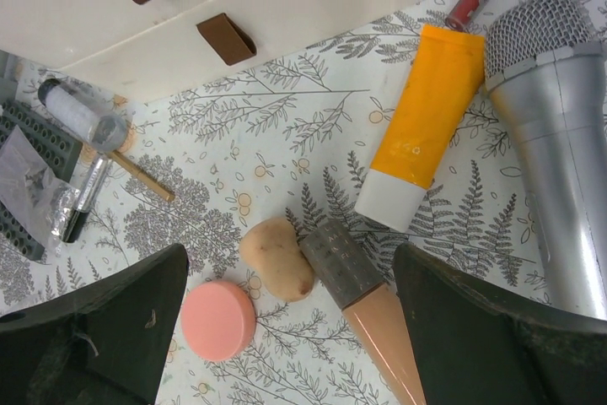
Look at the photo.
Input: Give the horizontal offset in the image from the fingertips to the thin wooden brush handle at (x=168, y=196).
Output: It comes to 98 millimetres to the left.
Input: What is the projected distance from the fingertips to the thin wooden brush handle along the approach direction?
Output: 110 millimetres ahead.
